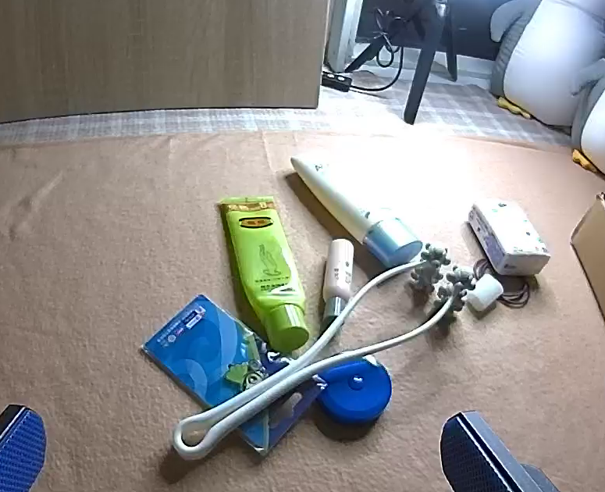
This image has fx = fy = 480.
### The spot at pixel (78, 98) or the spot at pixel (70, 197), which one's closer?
The spot at pixel (70, 197).

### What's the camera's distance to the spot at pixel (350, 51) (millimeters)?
Roughly 636 mm.

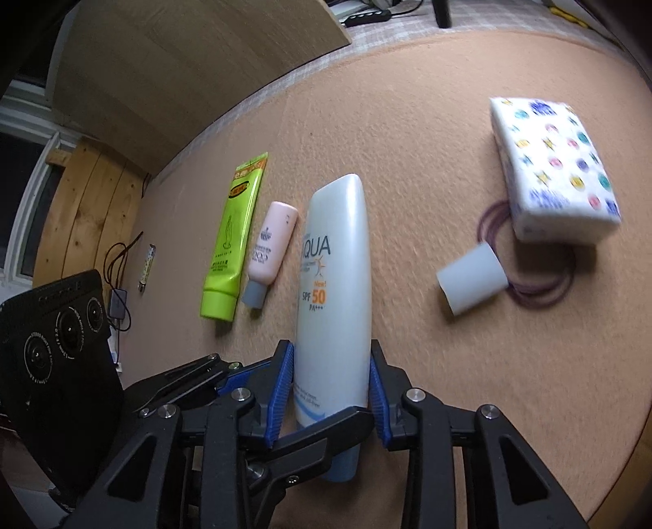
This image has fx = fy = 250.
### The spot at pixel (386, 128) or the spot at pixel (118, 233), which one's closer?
The spot at pixel (386, 128).

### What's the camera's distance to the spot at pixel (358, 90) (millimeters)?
Roughly 165 mm.

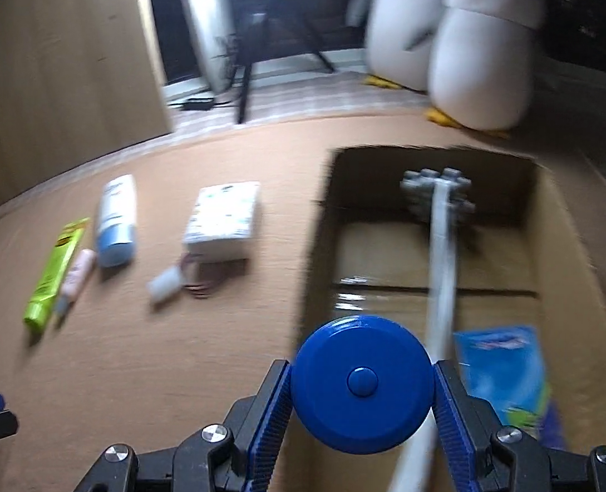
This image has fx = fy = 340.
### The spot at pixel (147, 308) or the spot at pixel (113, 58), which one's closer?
The spot at pixel (147, 308).

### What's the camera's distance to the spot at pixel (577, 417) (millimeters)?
Roughly 132 mm.

